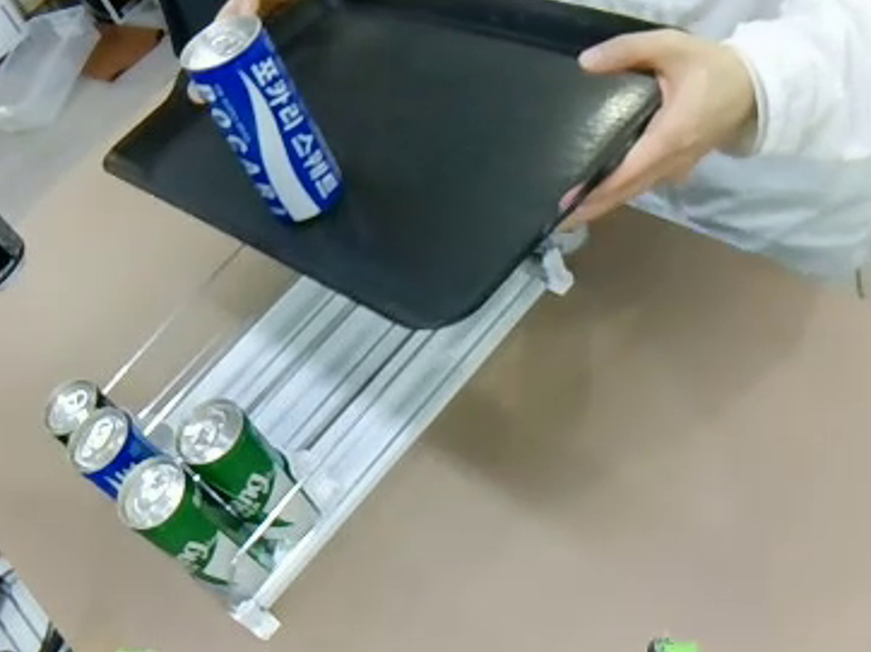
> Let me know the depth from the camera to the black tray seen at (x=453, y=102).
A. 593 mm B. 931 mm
A. 593 mm
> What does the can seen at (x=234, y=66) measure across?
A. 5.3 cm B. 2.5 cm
A. 5.3 cm
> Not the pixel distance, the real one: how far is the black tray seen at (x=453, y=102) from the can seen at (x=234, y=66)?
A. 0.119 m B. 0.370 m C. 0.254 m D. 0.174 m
D. 0.174 m
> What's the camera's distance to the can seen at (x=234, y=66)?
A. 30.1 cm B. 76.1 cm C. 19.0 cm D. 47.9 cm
D. 47.9 cm
